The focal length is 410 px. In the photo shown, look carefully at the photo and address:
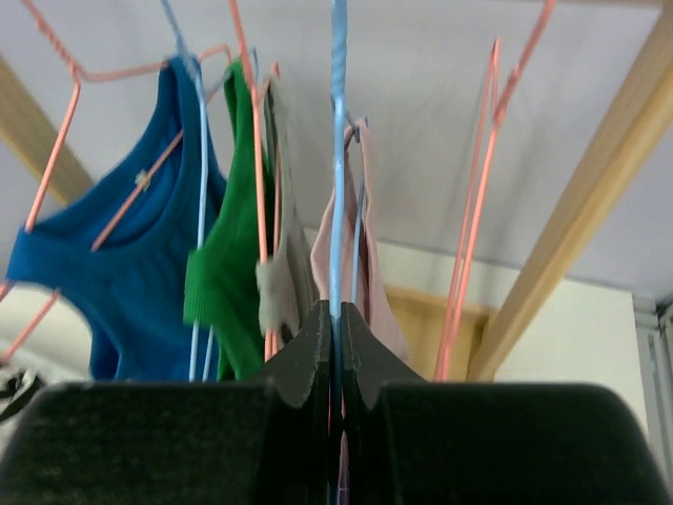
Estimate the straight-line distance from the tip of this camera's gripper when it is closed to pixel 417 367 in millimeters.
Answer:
537

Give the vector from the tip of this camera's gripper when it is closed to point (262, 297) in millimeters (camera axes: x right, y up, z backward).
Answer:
(-50, -7, -122)

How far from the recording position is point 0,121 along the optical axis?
14.98 inches

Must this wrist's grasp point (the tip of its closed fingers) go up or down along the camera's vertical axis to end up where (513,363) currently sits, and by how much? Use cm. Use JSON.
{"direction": "down", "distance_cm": 14.9}

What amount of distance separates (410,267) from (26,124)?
58.9cm

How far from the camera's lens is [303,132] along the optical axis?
2.088 feet

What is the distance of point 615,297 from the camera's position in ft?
2.316

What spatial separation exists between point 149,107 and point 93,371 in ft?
1.485

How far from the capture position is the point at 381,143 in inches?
24.08

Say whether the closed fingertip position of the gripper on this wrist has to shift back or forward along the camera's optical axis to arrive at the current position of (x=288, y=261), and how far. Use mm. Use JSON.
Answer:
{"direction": "forward", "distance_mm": 192}

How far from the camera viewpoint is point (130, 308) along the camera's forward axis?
0.419 m

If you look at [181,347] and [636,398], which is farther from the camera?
[636,398]

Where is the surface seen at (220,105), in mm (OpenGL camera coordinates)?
(-188, 236, -638)

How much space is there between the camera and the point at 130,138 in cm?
76.7

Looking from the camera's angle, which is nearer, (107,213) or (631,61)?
(107,213)

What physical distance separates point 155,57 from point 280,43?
20.6 centimetres

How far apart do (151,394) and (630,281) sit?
84.0 centimetres

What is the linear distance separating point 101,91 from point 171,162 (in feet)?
1.249

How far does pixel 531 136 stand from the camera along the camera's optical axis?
0.534 meters

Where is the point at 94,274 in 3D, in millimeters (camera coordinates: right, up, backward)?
(-216, -15, -357)

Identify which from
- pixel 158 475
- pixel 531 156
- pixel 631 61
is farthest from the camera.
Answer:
pixel 531 156

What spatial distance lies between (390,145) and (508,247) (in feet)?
0.938

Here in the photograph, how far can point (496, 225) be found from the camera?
26.86 inches

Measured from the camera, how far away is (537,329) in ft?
2.225

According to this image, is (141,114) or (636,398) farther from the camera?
(141,114)

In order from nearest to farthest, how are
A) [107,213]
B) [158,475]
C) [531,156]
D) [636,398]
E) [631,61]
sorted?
1. [158,475]
2. [107,213]
3. [631,61]
4. [531,156]
5. [636,398]

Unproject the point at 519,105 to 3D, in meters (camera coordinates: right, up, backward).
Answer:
(0.222, 0.187, -0.505)
